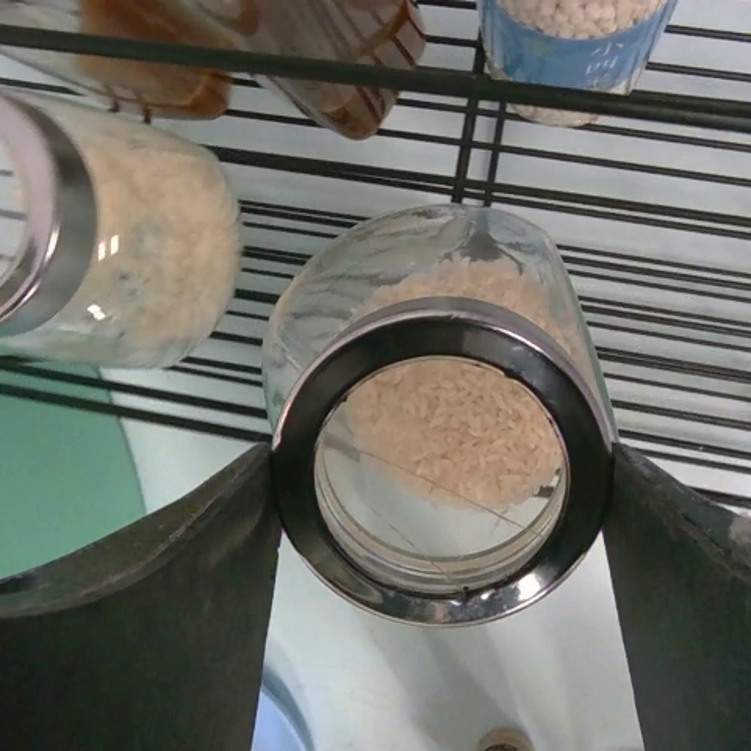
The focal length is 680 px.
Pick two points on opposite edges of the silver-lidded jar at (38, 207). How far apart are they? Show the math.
Physical size ≈ 7.5 cm
Endpoints: (9, 351), (60, 100)
Size in the image = √((60 - 9)² + (351 - 100)²) = 256 px
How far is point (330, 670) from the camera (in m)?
0.442
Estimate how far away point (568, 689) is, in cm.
42.4
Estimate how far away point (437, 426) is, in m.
0.139
